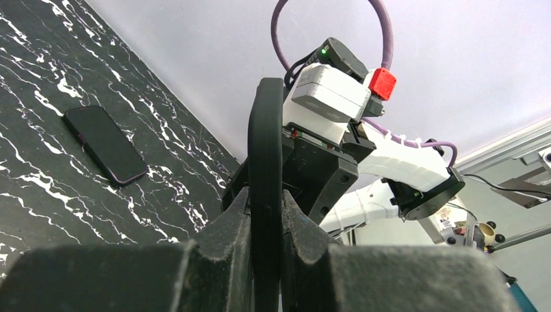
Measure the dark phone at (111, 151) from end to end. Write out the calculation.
Physical span ≈ 15.1 cm
Edge pixels: (78, 108), (134, 180)
Span in pixels = √((134 − 78)² + (180 − 108)²) = 91 px
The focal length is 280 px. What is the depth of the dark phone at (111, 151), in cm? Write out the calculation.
Distance from the camera = focal length × physical span / span in pixels = 280 × 15.1 / 91 = 46.5 cm
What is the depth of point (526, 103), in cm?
63.8
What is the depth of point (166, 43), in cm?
69.9
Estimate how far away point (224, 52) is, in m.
0.690
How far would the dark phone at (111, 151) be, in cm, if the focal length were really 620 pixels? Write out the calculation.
Distance from the camera = focal length × physical span / span in pixels = 620 × 15.1 / 91 = 102.9 cm
